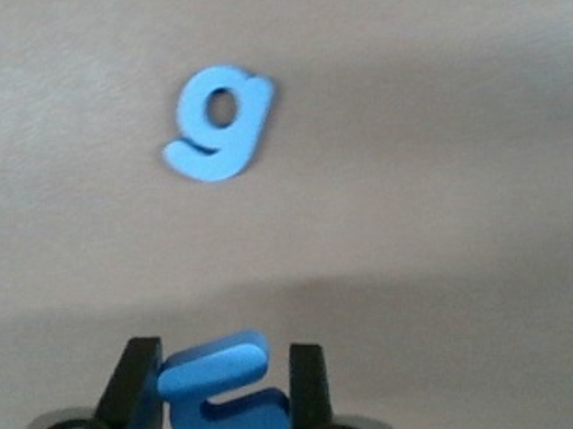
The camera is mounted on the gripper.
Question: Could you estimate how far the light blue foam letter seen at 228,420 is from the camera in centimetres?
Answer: Approximately 15.8 centimeters.

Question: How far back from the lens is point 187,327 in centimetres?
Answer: Approximately 21.8 centimeters.

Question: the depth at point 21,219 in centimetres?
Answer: Approximately 21.3 centimeters.

